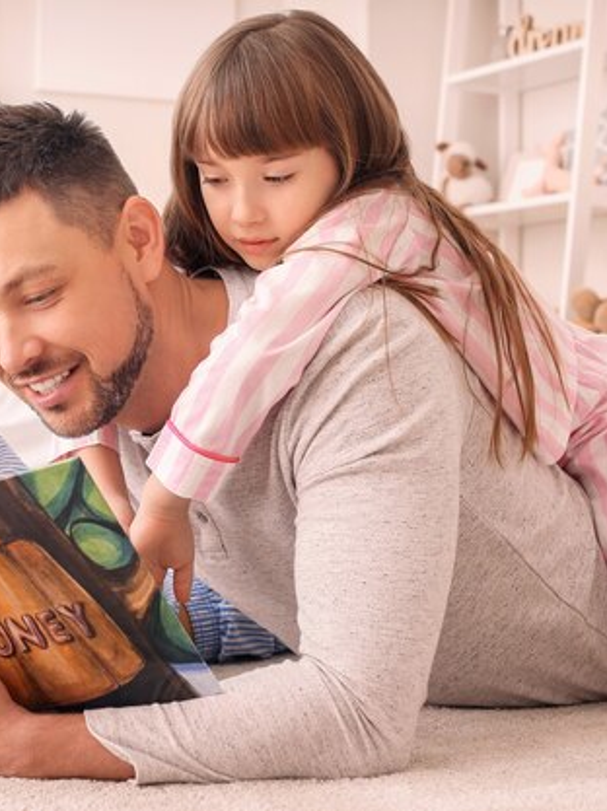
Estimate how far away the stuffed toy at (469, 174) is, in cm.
425.4
